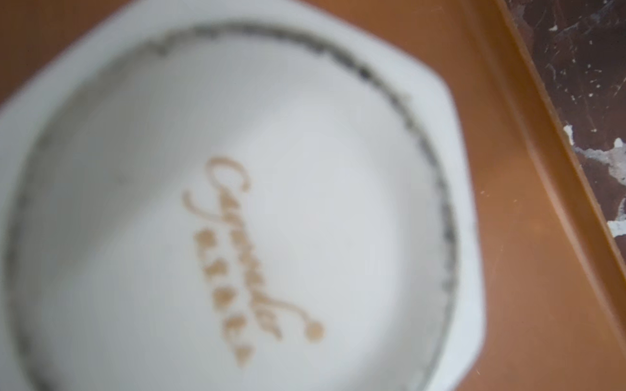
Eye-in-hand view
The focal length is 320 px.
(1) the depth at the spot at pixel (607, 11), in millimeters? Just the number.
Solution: 185
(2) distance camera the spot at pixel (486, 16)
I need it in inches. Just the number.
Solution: 6.4
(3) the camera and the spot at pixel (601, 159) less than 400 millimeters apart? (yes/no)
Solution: Yes.
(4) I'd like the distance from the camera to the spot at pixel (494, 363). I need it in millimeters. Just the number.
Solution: 168
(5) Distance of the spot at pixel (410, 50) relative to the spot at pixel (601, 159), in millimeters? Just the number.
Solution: 117
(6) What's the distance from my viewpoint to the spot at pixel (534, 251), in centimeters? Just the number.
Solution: 17.3
